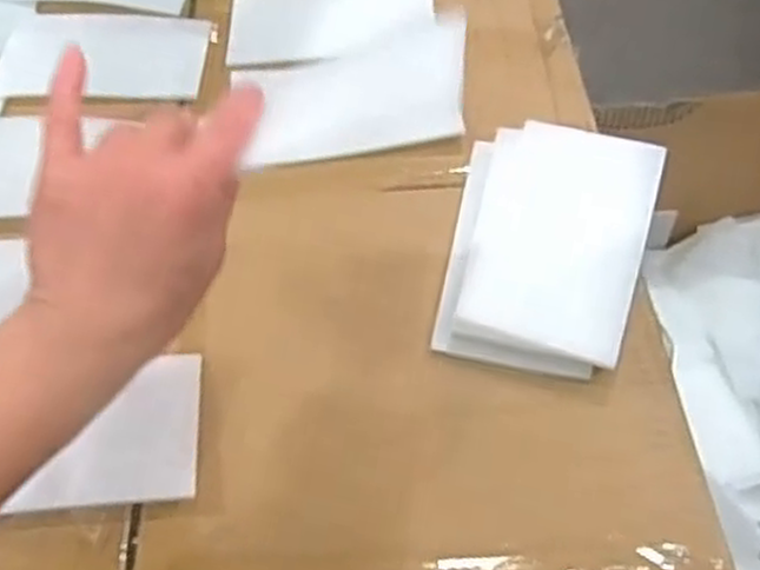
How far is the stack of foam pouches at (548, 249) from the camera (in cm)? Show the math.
Edge pixels: (574, 128), (522, 371)
Actual size ≈ 13.4 cm
Size in pixels = sqrt((574 - 522)^2 + (371 - 128)^2) = 249 px
Focal length ≈ 900 px
Distance from the camera = focal length * actual size / size in pixels = 900 * 13.4 / 249 = 48.4 cm
